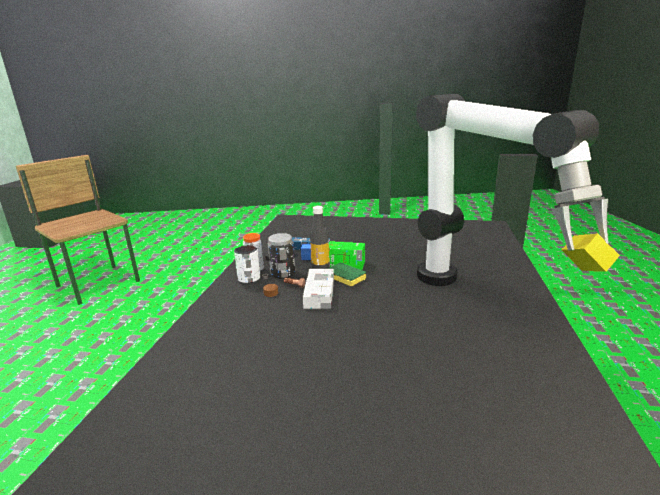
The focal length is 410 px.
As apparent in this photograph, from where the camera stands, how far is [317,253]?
133.4 cm

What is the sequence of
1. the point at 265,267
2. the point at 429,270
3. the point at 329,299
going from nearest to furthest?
the point at 329,299
the point at 429,270
the point at 265,267

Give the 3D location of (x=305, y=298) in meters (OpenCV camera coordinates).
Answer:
(-0.071, 0.147, 1.165)

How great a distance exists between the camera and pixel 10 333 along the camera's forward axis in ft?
7.631

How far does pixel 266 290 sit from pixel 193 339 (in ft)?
0.869

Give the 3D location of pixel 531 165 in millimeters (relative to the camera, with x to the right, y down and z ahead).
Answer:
(1090, -443, 2219)

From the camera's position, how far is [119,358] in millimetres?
2088

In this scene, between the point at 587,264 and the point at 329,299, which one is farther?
the point at 329,299

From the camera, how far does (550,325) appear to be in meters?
1.066

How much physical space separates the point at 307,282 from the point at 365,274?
0.205 m

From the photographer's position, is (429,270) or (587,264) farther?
(429,270)

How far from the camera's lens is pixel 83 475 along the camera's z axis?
2.314 feet

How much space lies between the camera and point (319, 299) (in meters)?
1.164

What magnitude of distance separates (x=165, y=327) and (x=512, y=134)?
6.759ft

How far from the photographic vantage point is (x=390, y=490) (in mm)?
665

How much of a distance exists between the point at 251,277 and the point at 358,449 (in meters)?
0.711

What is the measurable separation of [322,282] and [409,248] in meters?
0.462

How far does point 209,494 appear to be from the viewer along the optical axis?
66.7 cm

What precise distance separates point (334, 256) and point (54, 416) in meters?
1.408

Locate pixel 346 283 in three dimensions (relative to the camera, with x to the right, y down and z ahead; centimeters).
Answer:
(5.3, 11.7, 130.0)

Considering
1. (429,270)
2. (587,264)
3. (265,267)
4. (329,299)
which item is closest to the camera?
(587,264)

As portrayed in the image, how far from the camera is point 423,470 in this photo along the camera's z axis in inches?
27.38
